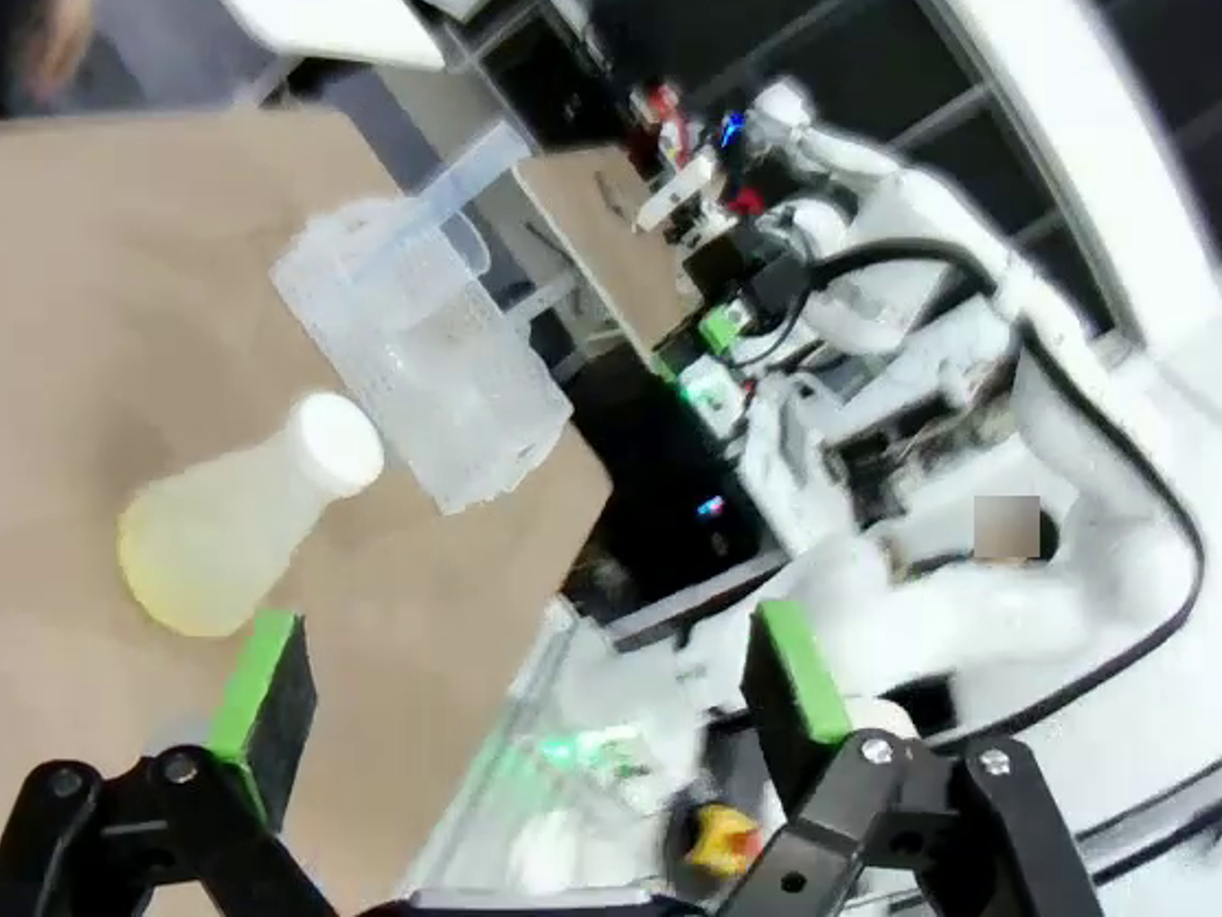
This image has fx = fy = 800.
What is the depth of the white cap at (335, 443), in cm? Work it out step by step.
Physical span ≈ 5.3 cm
Edge pixels: (300, 399), (367, 483)
Span in the image = sqrt((367 - 300)^2 + (483 - 399)^2) = 107 px
Depth = focal length * physical span / span in the image = 800 * 5.3 / 107 = 39.6 cm
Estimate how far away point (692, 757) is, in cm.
87.2
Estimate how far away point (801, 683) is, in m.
0.115
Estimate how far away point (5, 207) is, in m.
0.468
